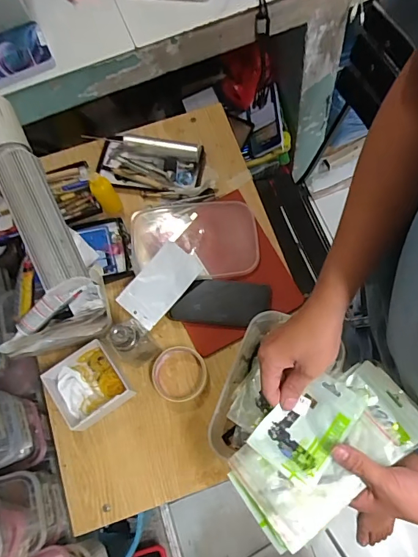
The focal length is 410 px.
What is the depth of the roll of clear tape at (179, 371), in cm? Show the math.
Opposite edges: (150, 374), (208, 374)
True size ≈ 9.4 cm
Apparent size = 208 − 150 = 58 px
Depth = focal length × true size / apparent size = 410 × 9.4 / 58 = 66.4 cm
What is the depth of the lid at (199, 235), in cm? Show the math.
Opposite edges: (131, 240), (259, 240)
True size ≈ 22.7 cm
Apparent size = 259 − 131 = 128 px
Depth = focal length × true size / apparent size = 410 × 22.7 / 128 = 72.7 cm
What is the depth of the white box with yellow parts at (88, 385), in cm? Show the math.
Opposite edges: (57, 409), (118, 367)
True size ≈ 11.6 cm
Apparent size = √((118 − 57)² + (409 − 367)²) = 74 px
Depth = focal length × true size / apparent size = 410 × 11.6 / 74 = 64.3 cm
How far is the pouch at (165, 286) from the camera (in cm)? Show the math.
Opposite edges: (194, 253), (134, 319)
True size ≈ 15.0 cm
Apparent size = √((194 − 134)² + (319 − 253)²) = 89 px
Depth = focal length × true size / apparent size = 410 × 15.0 / 89 = 69.1 cm
